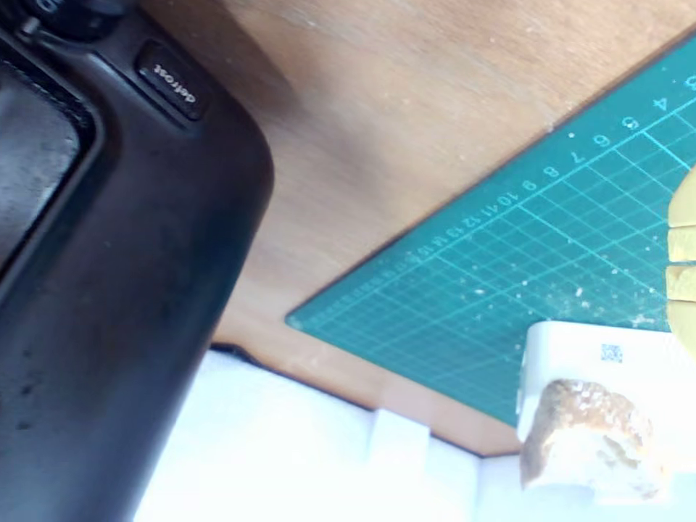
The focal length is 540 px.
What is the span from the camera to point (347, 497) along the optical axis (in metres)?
0.593

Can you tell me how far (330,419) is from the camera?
2.025 ft

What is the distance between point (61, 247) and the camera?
0.542ft

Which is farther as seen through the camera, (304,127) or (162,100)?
(304,127)

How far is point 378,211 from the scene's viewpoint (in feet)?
1.079

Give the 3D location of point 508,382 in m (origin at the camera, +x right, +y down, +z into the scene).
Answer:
(0.146, 0.110, 0.483)

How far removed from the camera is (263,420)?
1.904 ft

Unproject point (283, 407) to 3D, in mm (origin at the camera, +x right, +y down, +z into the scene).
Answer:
(-72, 162, 595)

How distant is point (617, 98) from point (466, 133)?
0.219ft

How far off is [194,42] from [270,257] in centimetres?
18.0

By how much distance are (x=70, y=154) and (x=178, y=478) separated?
0.430 metres

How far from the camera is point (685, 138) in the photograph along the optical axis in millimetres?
229

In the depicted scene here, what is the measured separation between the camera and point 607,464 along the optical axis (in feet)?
1.138

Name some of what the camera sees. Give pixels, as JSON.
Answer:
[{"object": "bread", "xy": [584, 431]}]

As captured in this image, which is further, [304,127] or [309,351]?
[309,351]

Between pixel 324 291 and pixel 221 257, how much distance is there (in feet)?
0.705

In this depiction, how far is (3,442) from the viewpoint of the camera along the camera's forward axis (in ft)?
0.479

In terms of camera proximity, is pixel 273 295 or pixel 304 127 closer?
pixel 304 127
